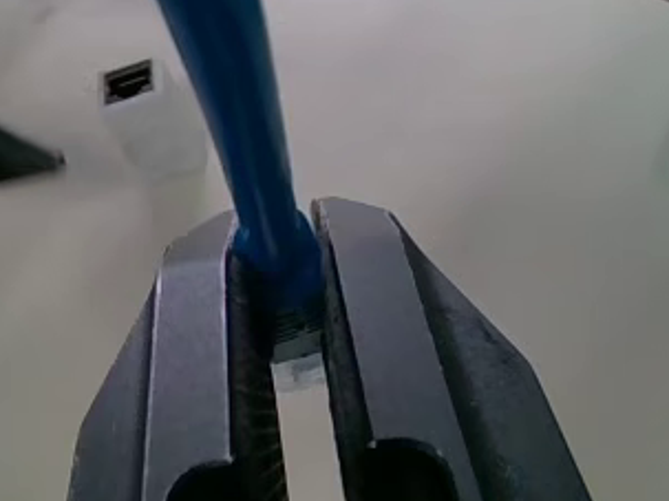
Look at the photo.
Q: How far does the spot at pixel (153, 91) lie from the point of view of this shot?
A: Depth: 23.1 centimetres.
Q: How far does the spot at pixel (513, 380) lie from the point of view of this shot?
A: Depth: 7.2 centimetres.
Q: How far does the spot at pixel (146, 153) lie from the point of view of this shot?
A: Depth: 24.8 centimetres.
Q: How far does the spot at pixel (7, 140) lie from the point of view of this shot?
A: Depth: 21.0 centimetres.
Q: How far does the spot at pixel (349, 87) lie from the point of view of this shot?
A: Depth: 26.4 centimetres.
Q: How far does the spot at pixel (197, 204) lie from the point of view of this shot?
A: Depth: 25.0 centimetres.
